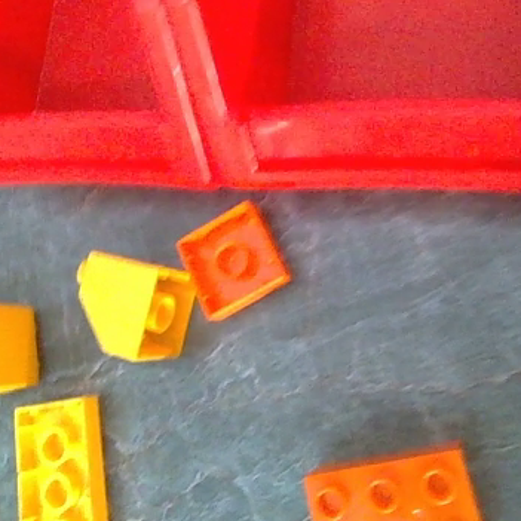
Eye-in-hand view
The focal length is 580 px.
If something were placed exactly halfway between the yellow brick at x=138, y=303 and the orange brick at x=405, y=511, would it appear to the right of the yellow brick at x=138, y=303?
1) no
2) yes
2)
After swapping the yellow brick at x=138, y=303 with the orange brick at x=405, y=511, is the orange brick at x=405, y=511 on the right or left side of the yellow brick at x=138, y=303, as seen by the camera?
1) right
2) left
2)
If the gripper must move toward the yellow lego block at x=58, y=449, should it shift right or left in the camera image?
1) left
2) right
1)
